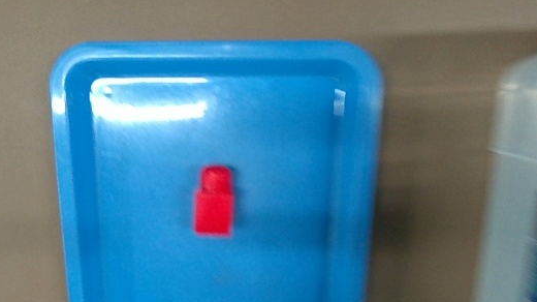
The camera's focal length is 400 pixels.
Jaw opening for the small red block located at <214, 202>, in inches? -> Around 1.4 in, I'd say.
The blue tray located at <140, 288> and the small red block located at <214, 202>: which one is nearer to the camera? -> The closer one is the small red block.
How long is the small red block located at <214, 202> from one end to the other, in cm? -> Around 6.2 cm long.
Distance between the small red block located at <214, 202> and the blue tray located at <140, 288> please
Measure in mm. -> Roughly 124 mm.
